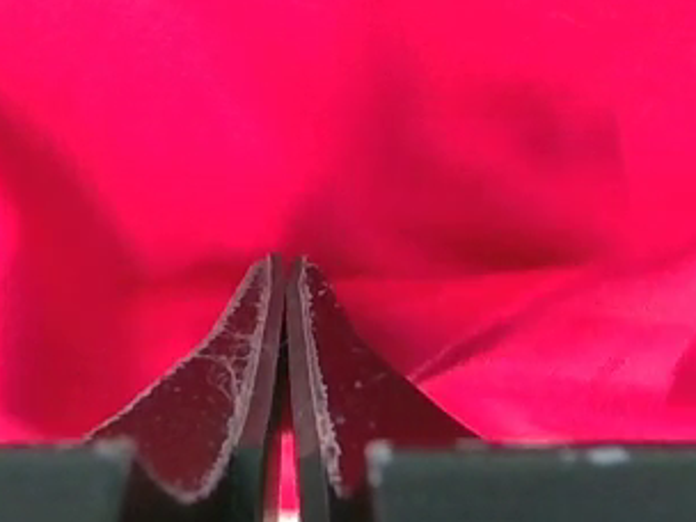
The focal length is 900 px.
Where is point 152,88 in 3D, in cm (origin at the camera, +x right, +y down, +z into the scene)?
(-3.2, -2.9, 14.5)

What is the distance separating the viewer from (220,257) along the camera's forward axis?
0.161 metres

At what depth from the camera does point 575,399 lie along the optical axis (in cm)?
16.3

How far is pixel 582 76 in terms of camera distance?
148 mm

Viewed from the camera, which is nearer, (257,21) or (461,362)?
(257,21)

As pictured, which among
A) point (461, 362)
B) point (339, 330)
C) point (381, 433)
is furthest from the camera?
point (461, 362)

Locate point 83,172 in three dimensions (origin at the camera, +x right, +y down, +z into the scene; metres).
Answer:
(-0.045, -0.015, 0.150)

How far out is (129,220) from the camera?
0.156 meters

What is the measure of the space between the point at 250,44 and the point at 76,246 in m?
0.046

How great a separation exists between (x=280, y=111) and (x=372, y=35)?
0.020 m

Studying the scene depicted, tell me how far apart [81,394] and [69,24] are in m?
0.064

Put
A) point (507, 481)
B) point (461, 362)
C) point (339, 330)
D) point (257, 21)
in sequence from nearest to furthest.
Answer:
point (507, 481) < point (339, 330) < point (257, 21) < point (461, 362)

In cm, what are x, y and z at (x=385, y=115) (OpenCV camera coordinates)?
(0.6, -2.5, 15.0)

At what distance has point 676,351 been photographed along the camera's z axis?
16.2cm

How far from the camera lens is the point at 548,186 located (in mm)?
157

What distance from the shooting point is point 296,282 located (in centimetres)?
14.0

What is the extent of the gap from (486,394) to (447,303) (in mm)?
17

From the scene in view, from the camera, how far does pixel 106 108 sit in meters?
0.146

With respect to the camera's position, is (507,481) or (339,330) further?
(339,330)

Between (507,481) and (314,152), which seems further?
(314,152)

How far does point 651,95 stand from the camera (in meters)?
0.150

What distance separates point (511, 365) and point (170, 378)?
0.079m
